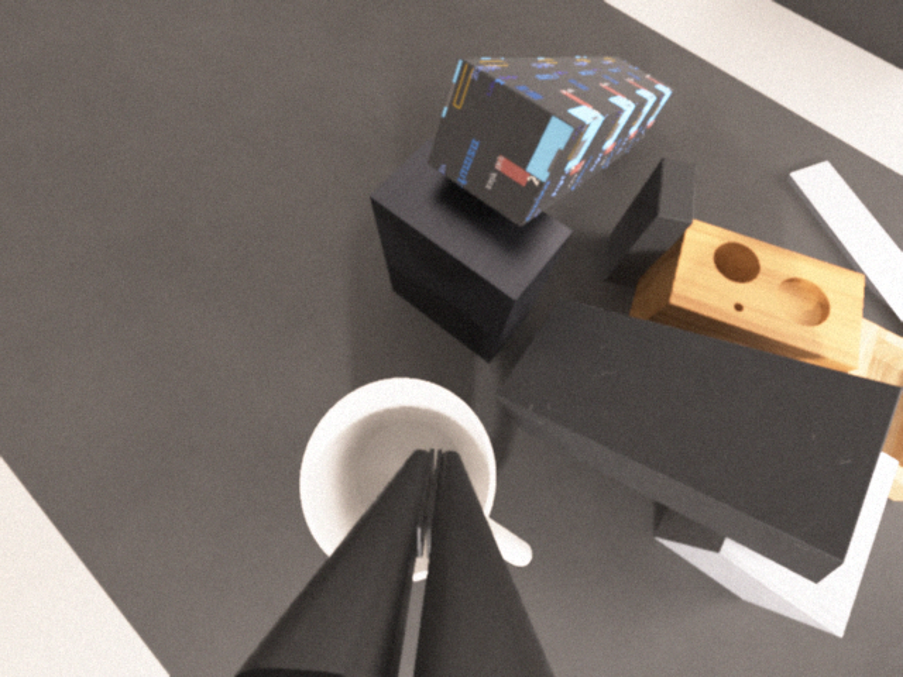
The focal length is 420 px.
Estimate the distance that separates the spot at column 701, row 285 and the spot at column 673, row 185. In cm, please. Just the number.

5

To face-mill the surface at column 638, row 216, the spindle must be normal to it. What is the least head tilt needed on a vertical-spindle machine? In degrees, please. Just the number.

90

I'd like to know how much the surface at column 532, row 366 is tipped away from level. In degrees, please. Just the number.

32

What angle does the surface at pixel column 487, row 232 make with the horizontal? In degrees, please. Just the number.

0

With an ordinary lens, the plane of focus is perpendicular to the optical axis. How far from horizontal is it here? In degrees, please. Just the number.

19

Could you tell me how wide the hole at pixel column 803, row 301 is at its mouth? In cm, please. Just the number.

3

